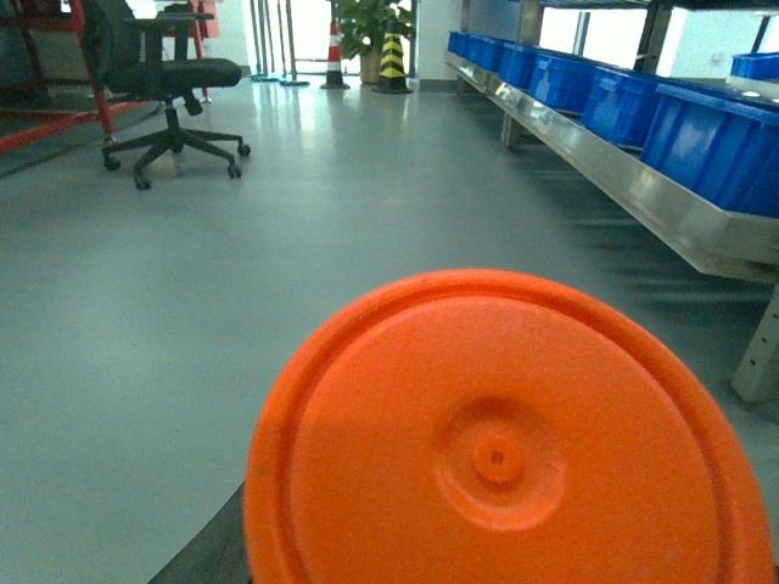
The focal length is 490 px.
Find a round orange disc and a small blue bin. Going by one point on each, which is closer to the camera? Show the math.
Round orange disc: at (477, 426), depth: about 7.9 cm
Small blue bin: at (710, 142), depth: about 86.0 cm
Compare the depths: 7.9 < 86.0
Answer: round orange disc
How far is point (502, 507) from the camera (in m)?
0.07
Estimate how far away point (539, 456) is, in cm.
7.7
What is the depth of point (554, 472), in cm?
7.7
